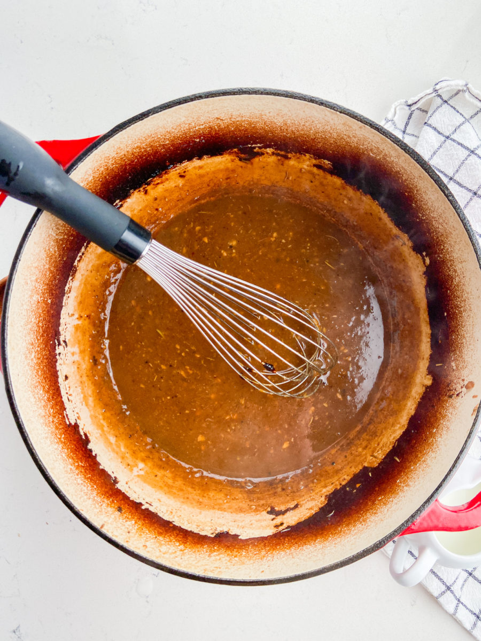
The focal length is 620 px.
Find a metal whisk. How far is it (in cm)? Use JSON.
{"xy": [246, 325], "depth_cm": 35.9}
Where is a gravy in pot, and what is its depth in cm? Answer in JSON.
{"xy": [192, 387], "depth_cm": 35.8}
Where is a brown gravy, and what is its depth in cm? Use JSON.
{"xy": [208, 383], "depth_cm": 35.8}
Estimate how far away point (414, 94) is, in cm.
36.6
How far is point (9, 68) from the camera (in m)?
0.355
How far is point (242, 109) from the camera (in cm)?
30.8
